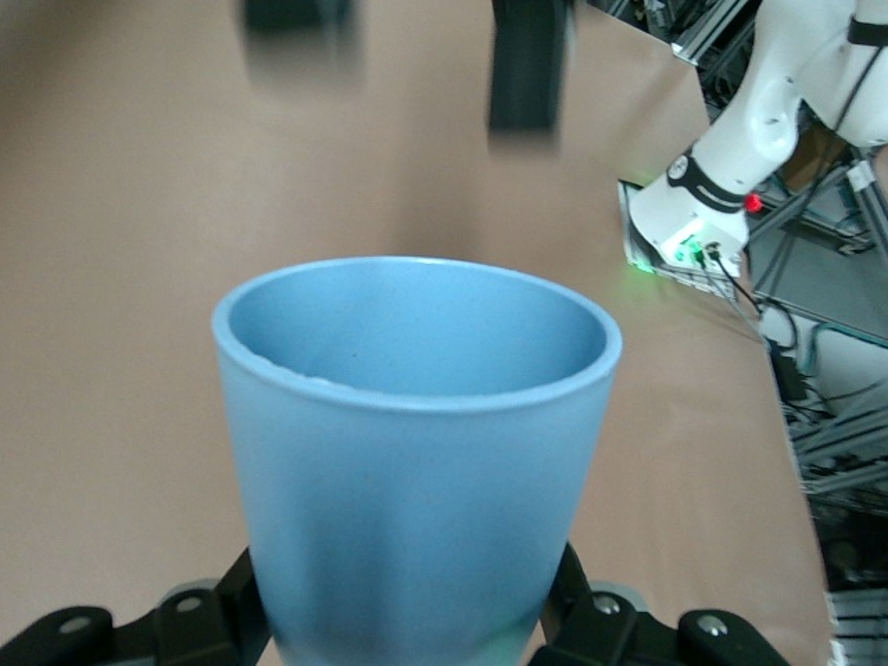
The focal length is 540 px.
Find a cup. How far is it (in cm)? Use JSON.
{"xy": [418, 401], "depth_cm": 7.3}
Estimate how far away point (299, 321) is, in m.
0.121
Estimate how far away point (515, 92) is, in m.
0.253
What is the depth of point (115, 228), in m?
0.580
